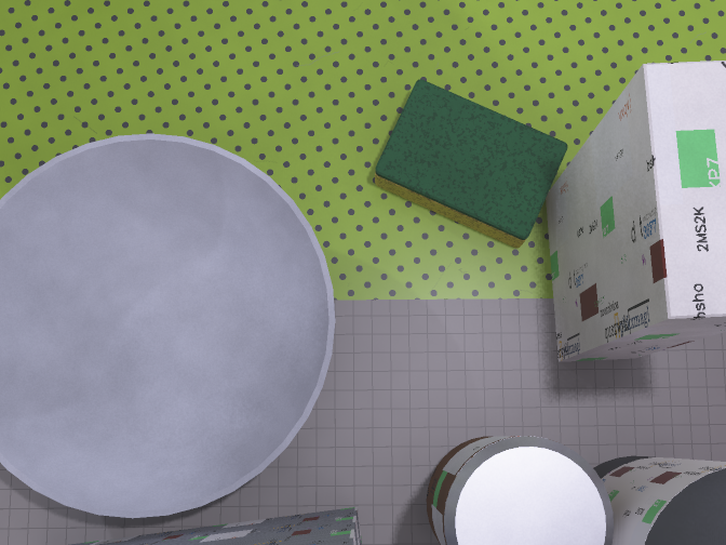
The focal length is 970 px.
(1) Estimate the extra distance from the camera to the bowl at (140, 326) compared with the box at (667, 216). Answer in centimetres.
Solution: 18.0
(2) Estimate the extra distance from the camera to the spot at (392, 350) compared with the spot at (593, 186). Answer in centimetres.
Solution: 9.4
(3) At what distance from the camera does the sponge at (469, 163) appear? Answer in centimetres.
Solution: 49.2
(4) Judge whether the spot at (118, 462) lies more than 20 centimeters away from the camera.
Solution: yes
